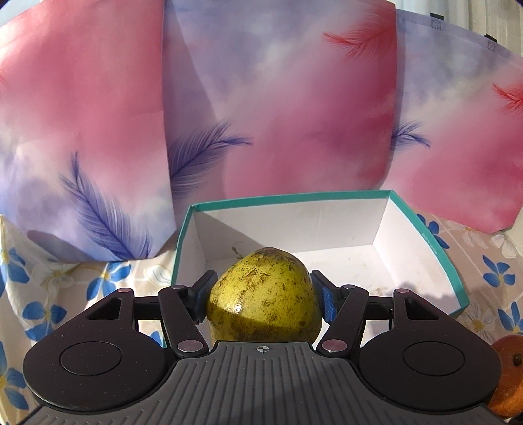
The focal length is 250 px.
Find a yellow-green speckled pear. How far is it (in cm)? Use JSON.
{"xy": [265, 294], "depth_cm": 9.8}
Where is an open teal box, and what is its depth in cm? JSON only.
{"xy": [454, 278], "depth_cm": 19.4}
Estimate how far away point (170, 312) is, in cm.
7.8
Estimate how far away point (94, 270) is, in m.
0.35
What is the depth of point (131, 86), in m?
0.25
